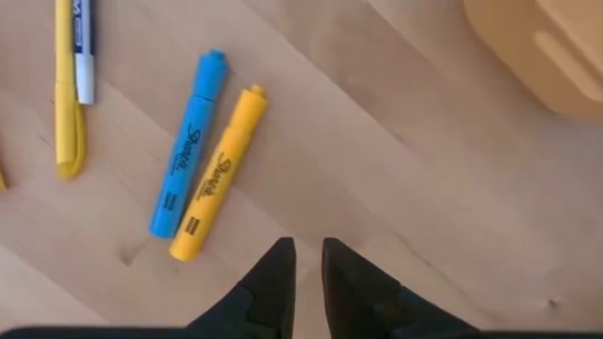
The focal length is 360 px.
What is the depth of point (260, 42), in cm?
22.0
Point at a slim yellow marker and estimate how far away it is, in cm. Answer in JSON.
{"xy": [70, 135], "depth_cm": 22.8}
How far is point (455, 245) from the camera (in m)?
0.24
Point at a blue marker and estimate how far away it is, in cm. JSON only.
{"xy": [211, 76], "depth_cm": 21.1}
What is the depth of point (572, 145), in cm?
22.5
